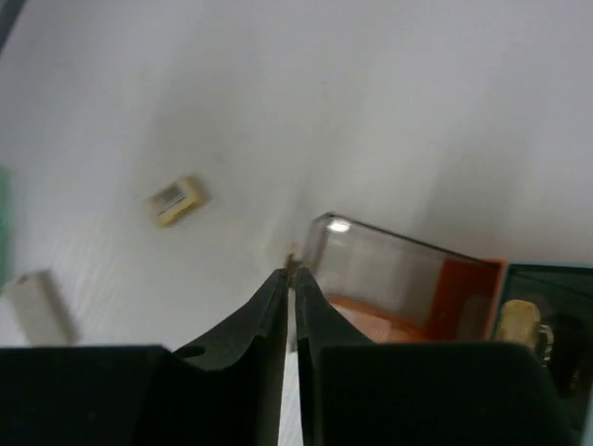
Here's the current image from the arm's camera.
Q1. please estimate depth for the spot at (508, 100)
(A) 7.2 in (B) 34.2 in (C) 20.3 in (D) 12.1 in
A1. D

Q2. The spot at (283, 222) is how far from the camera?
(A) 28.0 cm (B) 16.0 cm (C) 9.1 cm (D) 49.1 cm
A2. A

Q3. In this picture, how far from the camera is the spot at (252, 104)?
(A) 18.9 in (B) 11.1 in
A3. B

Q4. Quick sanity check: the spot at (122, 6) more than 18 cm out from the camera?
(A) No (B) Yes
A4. B

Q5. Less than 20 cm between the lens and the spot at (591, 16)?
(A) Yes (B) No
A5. B

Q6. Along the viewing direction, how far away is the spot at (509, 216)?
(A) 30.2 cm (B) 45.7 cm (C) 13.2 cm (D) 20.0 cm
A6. A

